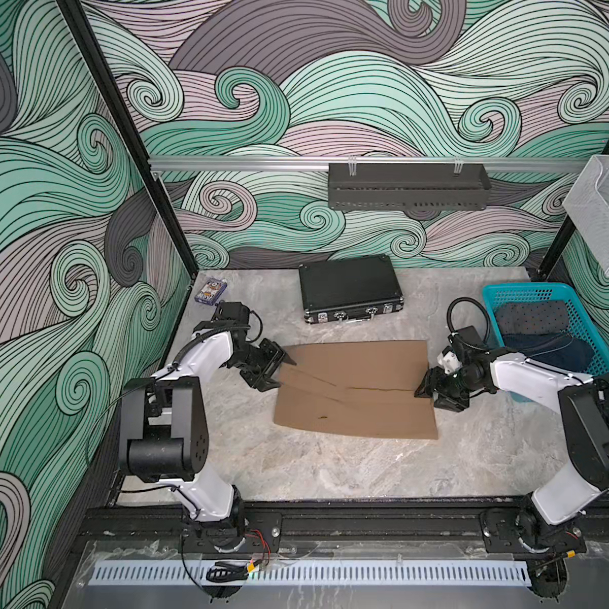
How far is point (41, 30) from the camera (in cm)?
67.5
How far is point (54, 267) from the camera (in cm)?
70.2
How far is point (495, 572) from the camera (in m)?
0.714
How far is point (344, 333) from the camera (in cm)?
108.1
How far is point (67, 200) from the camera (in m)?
0.727
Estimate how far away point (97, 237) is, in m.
0.824
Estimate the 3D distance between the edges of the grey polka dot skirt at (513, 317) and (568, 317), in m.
0.151
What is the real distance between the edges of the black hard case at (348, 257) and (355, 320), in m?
0.225
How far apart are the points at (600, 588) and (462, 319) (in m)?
0.655
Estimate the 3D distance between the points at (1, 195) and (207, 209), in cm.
54.0
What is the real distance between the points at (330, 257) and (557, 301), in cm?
70.2
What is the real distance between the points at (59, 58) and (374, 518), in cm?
111.5
